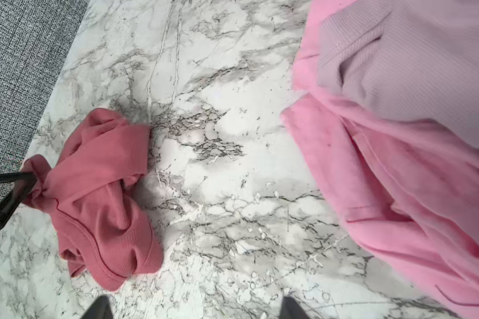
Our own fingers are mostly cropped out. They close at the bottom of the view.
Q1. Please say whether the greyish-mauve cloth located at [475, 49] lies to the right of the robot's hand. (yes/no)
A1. yes

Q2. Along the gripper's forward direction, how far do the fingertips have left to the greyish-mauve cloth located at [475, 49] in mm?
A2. Looks like 85 mm.

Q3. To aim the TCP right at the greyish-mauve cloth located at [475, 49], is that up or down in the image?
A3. Up, toward the greyish-mauve cloth located at [475, 49].

